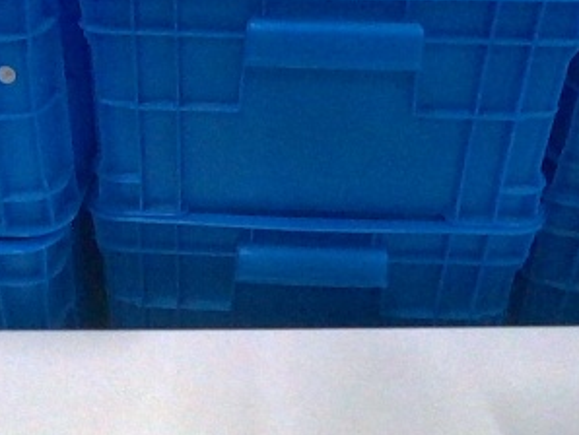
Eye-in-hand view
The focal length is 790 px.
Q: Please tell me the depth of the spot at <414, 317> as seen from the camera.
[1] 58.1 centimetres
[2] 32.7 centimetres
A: 1
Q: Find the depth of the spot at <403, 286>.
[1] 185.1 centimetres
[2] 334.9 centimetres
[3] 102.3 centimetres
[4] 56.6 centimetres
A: 4
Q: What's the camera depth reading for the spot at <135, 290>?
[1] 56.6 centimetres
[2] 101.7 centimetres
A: 1
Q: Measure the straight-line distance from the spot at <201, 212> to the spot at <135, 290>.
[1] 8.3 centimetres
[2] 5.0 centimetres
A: 1
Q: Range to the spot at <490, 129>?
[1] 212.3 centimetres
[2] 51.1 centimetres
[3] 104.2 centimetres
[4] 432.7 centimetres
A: 2
